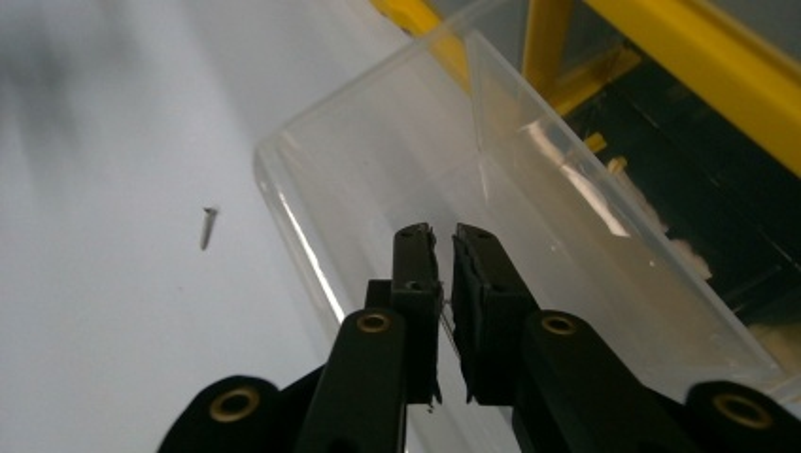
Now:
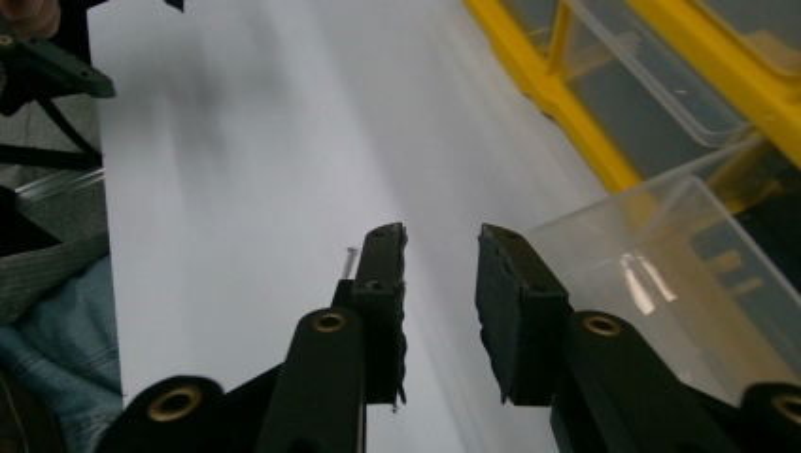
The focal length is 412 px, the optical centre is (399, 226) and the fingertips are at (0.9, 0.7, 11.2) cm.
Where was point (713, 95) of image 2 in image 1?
out of view
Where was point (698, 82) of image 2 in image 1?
out of view
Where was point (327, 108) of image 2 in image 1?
[180, 65]
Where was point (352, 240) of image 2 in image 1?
[211, 198]
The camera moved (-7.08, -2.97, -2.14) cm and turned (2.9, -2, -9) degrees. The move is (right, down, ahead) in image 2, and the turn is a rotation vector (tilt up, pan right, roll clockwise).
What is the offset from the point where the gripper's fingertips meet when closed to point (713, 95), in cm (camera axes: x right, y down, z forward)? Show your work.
Match in image 1: out of view, so can't triangulate
Depth ≈ 15.5 cm
Right of the camera = (x - centre x) · depth / focal length = (713 - 399) · 15.5 / 412 = 11.8 cm
Down from the camera = (y - centre y) · depth / focal length = (95 - 226) · 15.5 / 412 = -4.9 cm
From the fingertips = (right, down, depth) - fingertips = (11.8, -4.9, 15.5) - (0.9, 0.7, 11.2) = (10.9, -5.6, 4.3) cm
Would closing now pinch that exact spot? no
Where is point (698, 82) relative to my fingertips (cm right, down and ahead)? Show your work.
Match in image 1: out of view, so can't triangulate
Depth ≈ 15.9 cm
Right of the camera = (x - centre x) · depth / focal length = (698 - 399) · 15.9 / 412 = 11.5 cm
Down from the camera = (y - centre y) · depth / focal length = (82 - 226) · 15.9 / 412 = -5.6 cm
From the fingertips = (right, down, depth) - fingertips = (11.5, -5.6, 15.9) - (0.9, 0.7, 11.2) = (10.6, -6.3, 4.7) cm
Would closing now pinch that exact spot? no
